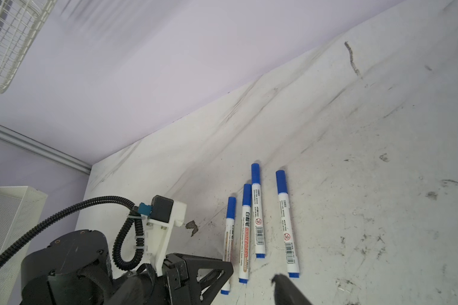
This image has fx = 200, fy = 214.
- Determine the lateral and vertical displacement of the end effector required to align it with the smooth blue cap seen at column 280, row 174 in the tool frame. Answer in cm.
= 11.8 to the right / 5.4 down
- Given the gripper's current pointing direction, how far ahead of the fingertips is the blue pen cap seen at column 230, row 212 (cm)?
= 21.0
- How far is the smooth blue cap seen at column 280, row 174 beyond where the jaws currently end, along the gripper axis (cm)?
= 20.6
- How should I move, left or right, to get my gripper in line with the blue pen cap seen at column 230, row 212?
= right
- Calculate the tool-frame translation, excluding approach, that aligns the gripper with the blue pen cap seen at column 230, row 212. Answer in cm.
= 4.7 to the right / 12.1 down
